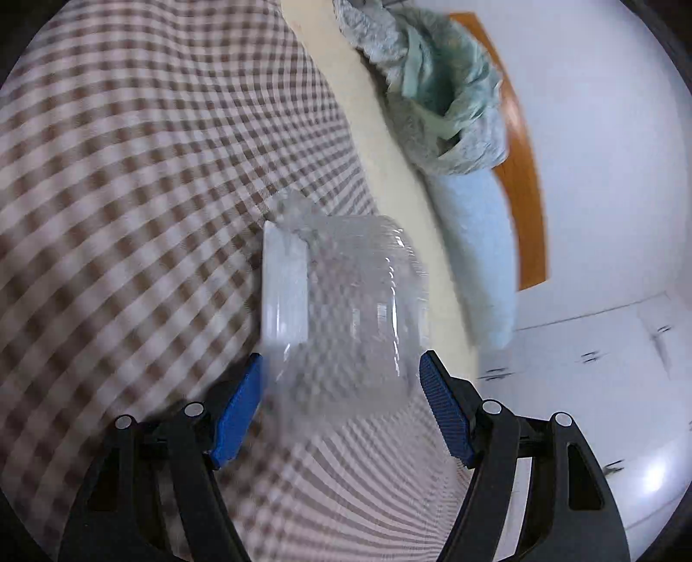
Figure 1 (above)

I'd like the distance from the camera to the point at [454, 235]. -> Around 79.1 cm.
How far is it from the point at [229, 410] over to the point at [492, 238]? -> Around 95.1 cm.
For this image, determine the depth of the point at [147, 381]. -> Around 7.3 cm.
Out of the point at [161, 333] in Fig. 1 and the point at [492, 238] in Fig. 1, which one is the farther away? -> The point at [492, 238] in Fig. 1.
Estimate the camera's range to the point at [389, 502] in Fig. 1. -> Around 22.6 cm.
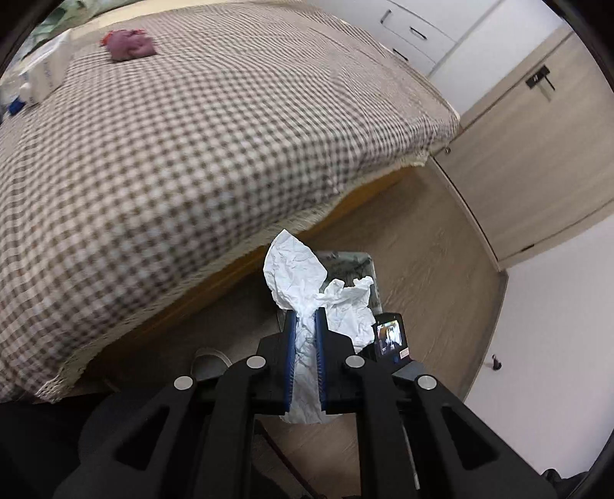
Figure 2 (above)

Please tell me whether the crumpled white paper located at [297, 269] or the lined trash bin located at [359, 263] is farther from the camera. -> The lined trash bin.
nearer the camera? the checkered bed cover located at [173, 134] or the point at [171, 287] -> The checkered bed cover located at [173, 134].
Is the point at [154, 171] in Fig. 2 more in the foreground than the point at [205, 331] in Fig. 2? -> Yep.
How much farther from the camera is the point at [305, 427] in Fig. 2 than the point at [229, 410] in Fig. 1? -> 44.3 cm.
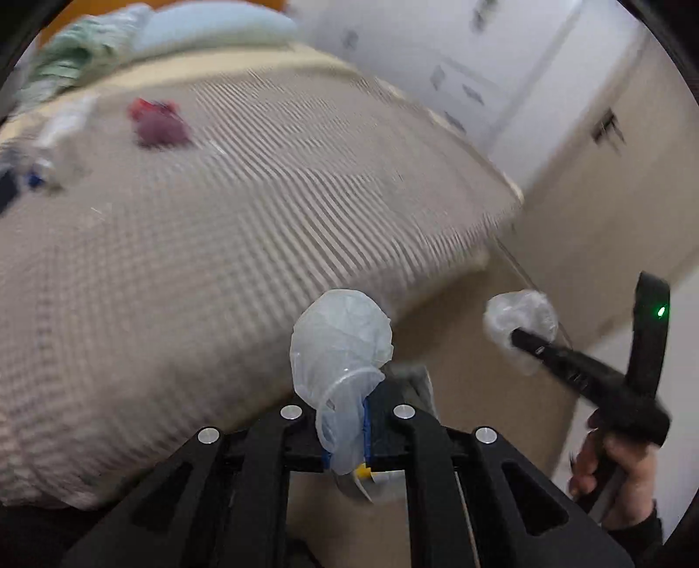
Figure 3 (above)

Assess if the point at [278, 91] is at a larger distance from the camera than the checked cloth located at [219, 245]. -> Yep.
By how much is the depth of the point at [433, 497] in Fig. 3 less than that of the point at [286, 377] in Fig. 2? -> 3.0 cm.
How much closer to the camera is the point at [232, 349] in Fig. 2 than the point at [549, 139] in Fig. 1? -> 48.6 cm.
